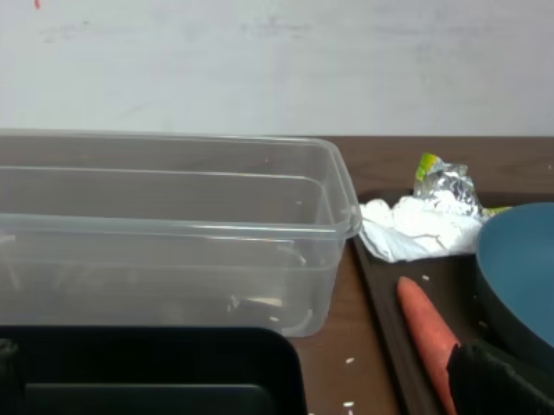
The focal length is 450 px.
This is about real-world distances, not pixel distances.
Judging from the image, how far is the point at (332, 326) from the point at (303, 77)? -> The segment joining the point at (332, 326) and the point at (303, 77) has a length of 14in.
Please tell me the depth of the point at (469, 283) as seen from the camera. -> In camera coordinates, the point at (469, 283) has a depth of 15in.
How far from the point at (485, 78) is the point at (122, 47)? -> Measured point to point, the point at (122, 47) and the point at (485, 78) are 19in apart.
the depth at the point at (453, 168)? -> From the lens, the point at (453, 168) is about 17in away.
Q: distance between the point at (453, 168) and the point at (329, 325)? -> The distance of the point at (453, 168) from the point at (329, 325) is about 8in.
